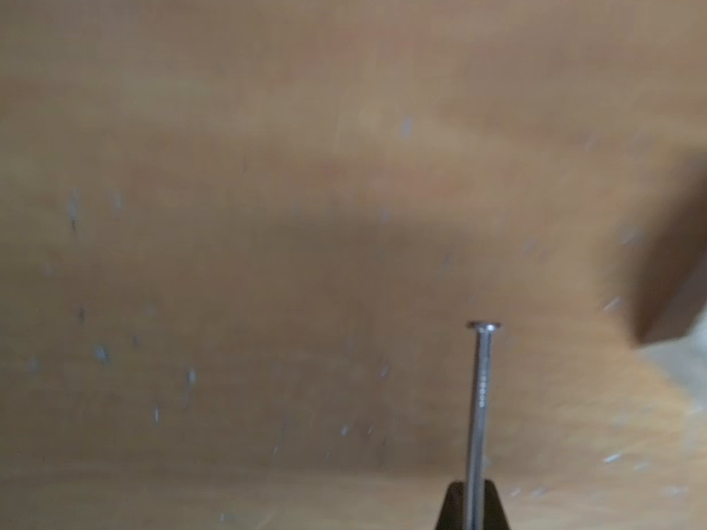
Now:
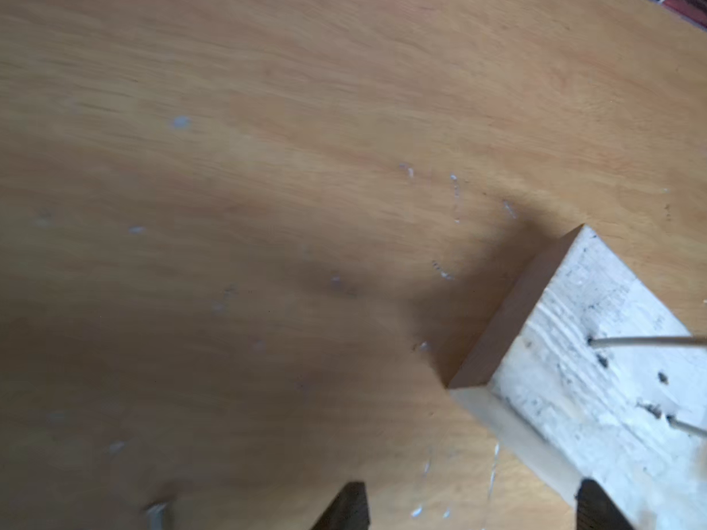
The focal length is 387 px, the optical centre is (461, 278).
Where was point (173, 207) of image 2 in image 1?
[403, 197]
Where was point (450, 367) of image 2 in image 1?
[638, 327]
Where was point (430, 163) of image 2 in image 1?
[608, 130]
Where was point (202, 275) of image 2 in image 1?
[425, 247]
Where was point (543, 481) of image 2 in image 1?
out of view
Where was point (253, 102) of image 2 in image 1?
[451, 103]
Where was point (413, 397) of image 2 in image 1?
[602, 354]
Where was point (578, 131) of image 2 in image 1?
out of view
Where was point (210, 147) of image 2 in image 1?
[424, 146]
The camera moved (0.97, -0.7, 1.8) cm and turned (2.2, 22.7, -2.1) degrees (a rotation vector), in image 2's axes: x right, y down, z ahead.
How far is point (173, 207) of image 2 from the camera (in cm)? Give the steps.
In image 1: (403, 197)
Lens distortion: small
With the camera's turn undone = (403, 197) rotated by (-2.2, -22.7, 2.1) degrees = (231, 196)
Parallax in x = 231 - 173 = 58 px
Pixels from centre = 231 - 461 = -230 px
Depth = (focal length * move right - pixels from centre * move ahead) / parallax = (387 * 0.97 - (-230) * 1.8) / 58 = (375.39 - (-414)) / 58 = 789.39 / 58 = 13.6 cm
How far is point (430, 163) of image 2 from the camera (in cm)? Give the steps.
In image 1: (608, 130)
Lens distortion: small, but non-square pixels can throw off triangulation
Estimated depth ≈ 18.2 cm
